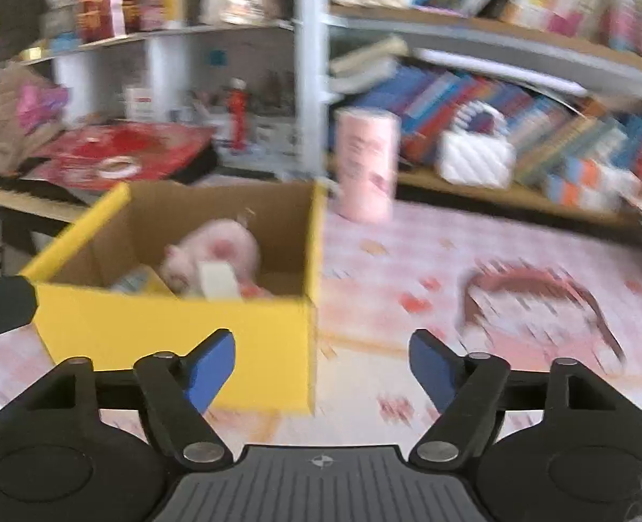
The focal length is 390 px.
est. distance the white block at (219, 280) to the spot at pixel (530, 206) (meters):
0.555
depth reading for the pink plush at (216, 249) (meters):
0.399
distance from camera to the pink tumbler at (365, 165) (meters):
0.565
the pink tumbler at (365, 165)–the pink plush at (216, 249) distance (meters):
0.271
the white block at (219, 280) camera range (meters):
0.338
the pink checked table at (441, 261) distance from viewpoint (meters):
0.521
